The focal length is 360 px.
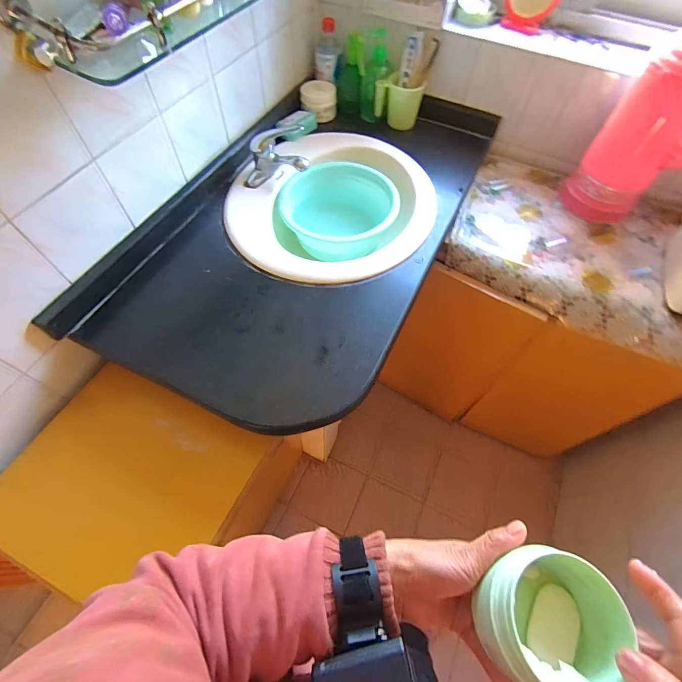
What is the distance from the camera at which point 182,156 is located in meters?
0.69

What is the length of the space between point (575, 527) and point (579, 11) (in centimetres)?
126.2

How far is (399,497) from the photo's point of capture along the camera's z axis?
1.17 metres

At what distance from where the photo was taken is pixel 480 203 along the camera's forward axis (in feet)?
2.75

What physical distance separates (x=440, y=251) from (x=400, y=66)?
0.48m

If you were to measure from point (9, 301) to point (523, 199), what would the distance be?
1.00 meters

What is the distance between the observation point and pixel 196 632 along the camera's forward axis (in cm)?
25.2

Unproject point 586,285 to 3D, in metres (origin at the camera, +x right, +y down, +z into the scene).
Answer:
(0.481, -0.109, 0.703)

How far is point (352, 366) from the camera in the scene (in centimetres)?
59.9

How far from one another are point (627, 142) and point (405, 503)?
1.08m

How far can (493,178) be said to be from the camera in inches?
35.06

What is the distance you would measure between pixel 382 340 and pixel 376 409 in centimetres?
68.5

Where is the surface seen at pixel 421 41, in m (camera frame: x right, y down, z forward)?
(0.182, -0.680, 0.815)

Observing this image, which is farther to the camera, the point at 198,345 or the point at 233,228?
the point at 233,228

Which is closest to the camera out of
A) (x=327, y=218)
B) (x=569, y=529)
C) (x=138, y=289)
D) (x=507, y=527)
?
(x=507, y=527)

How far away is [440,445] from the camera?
1.24 metres

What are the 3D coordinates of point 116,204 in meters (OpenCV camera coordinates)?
(-0.377, -0.229, 0.604)

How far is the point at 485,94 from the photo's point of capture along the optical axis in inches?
33.48

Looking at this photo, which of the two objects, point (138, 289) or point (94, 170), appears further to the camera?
point (138, 289)

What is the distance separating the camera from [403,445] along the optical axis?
1230 mm

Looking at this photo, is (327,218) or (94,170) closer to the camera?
(94,170)

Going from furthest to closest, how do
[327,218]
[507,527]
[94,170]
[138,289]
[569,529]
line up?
[569,529] > [327,218] > [138,289] > [94,170] > [507,527]

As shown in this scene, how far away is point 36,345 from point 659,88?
1.11 m
